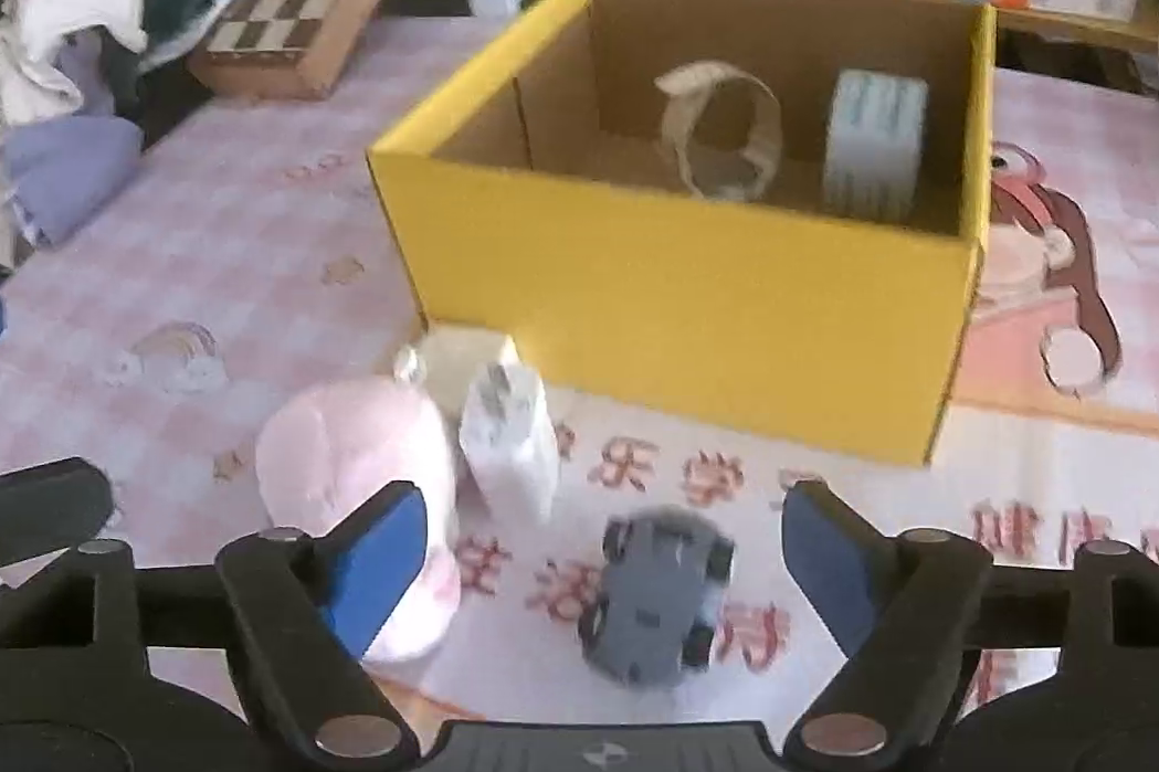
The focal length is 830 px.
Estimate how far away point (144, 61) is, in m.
0.620
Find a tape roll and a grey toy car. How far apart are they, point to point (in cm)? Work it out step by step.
Tape roll: at (872, 146), depth ≈ 37.5 cm
Grey toy car: at (660, 599), depth ≈ 24.9 cm
Difference in the image plane ≈ 20.1 cm
Depth difference = 37.5 - 24.9 = 12.6 cm
Distance = √(difference in the image plane² + depth difference²) = √(20.1² + 12.6²) = 23.7 cm
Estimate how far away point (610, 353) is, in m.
0.346
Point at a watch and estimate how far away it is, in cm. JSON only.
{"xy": [723, 135], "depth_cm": 49.8}
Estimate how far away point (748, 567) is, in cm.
29.8
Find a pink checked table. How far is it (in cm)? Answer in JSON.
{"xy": [242, 229], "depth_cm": 51.1}
